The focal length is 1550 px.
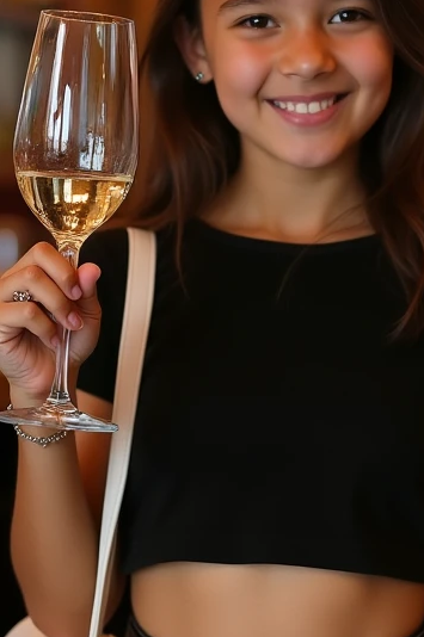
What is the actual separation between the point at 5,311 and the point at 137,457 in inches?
12.9

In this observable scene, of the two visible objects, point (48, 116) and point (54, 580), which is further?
point (54, 580)

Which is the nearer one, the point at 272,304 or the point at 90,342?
the point at 90,342

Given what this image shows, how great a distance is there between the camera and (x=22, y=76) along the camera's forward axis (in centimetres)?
502

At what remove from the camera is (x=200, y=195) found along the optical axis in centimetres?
169

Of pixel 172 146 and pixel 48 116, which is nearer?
pixel 48 116

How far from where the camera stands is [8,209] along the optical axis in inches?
207

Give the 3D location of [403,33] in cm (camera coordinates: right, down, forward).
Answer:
(19, -28, 152)

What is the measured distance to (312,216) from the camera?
1.63m

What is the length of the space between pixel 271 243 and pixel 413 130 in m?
0.22

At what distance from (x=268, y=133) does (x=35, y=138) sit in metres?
0.35

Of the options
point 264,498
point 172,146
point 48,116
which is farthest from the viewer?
point 172,146

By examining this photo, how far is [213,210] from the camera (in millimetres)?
1681

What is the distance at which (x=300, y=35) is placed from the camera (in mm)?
1464

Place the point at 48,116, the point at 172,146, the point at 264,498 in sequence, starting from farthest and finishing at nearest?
the point at 172,146 → the point at 264,498 → the point at 48,116

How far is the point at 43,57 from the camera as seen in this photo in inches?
47.6

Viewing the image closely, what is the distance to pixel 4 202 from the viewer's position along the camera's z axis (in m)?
5.22

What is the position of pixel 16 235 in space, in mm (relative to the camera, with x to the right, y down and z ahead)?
(-557, -237, 4426)

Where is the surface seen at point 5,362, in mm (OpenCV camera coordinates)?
(-165, 35, 1242)

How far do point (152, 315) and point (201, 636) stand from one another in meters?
0.32

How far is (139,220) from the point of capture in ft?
5.55

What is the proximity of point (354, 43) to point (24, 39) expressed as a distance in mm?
3719

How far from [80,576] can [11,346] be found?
34cm
